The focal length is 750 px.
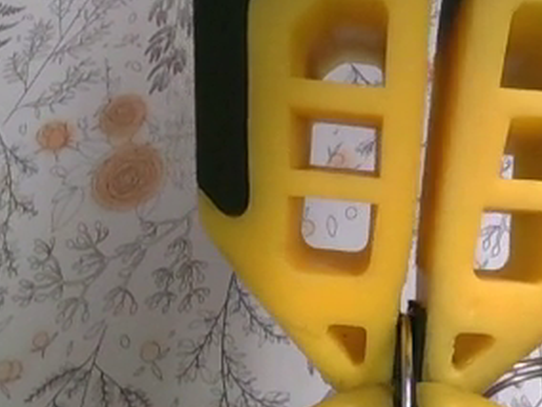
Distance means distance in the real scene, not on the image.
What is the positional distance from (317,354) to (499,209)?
0.029 metres

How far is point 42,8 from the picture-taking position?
48.3 centimetres

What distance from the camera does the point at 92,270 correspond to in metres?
0.381

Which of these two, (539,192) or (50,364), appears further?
(50,364)

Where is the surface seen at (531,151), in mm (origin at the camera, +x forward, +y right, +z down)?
(95, 35, -7)

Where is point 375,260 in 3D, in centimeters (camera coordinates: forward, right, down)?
(8.9, 1.3, 0.7)

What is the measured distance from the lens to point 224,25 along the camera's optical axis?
0.273ft

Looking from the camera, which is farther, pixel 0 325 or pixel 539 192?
pixel 0 325

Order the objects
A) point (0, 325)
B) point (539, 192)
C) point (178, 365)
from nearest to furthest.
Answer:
point (539, 192) → point (178, 365) → point (0, 325)

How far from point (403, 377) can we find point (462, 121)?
31 mm

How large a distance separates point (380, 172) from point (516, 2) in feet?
0.080

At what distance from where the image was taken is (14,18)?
0.485 meters

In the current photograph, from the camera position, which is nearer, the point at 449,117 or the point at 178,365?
the point at 449,117

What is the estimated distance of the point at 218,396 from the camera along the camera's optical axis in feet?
1.098

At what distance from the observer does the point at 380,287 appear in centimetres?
9.0

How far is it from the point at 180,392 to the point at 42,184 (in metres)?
0.143

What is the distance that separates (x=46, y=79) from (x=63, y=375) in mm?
180

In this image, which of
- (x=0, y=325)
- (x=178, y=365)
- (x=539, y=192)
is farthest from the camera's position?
(x=0, y=325)

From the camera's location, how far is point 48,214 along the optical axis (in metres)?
0.404

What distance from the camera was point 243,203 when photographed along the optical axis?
8.9cm

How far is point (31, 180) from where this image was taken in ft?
1.371

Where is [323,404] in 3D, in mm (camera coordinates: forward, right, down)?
(86, 6, 23)
